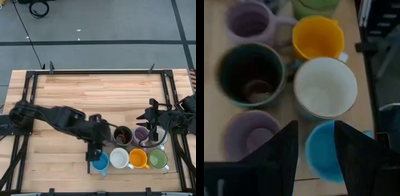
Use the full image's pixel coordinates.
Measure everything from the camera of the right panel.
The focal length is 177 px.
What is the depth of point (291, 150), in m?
0.075
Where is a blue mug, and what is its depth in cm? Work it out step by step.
Pixel: (325, 159)
Edges: (318, 125), (326, 180)
Size in the image = sqrt((326 - 318)^2 + (180 - 125)^2) = 56 px
True size: about 7.6 cm
Depth = focal length * true size / size in the image = 177 * 7.6 / 56 = 24.0 cm
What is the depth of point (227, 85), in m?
0.259
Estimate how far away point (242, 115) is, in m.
0.243
